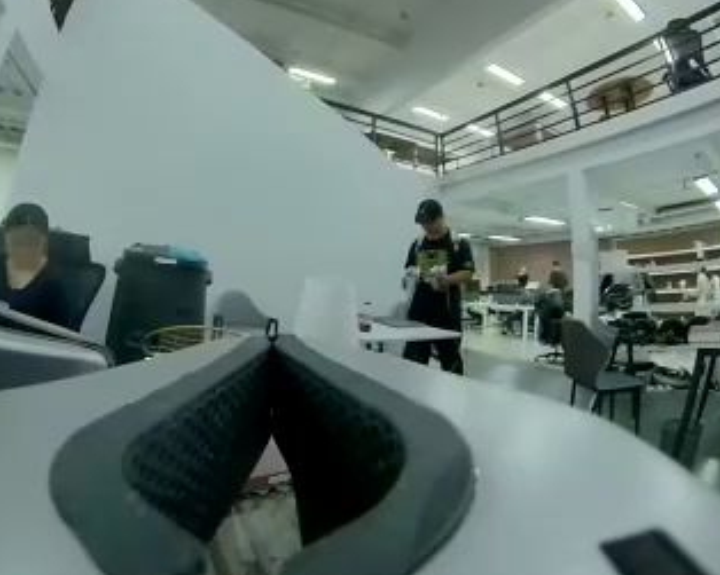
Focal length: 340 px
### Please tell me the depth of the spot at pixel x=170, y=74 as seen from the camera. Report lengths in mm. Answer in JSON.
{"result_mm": 2185}

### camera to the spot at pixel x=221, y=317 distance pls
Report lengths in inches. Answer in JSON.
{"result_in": 98.1}

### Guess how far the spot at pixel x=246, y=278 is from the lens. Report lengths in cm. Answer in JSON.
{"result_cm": 275.0}

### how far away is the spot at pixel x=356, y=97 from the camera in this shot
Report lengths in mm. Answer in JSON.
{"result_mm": 7732}

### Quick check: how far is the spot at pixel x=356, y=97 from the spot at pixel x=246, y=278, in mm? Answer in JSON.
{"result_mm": 6812}

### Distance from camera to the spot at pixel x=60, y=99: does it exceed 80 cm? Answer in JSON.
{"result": true}

